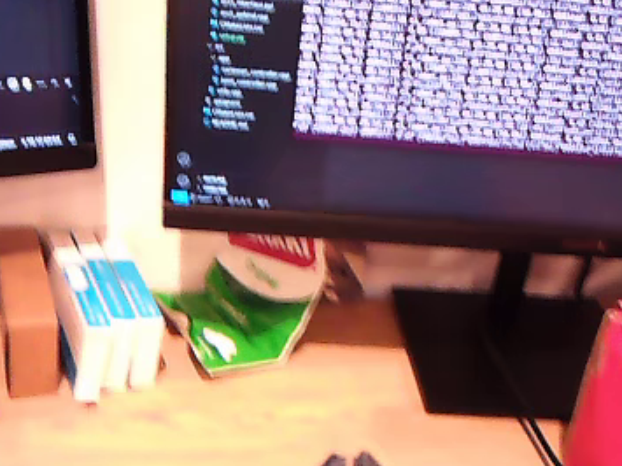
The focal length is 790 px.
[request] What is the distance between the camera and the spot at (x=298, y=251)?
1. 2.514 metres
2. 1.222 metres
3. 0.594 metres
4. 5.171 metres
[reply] 3.
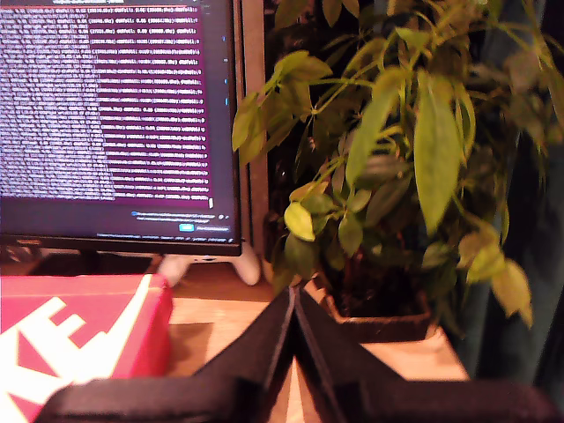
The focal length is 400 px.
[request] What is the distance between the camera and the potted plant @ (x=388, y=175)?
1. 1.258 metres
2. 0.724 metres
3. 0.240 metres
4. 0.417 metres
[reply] 4.
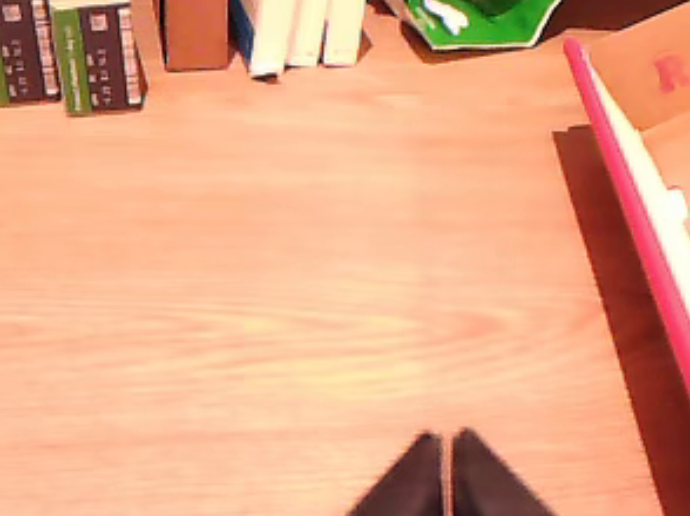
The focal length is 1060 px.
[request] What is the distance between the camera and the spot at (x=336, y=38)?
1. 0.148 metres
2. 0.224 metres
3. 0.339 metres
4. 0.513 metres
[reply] 4.
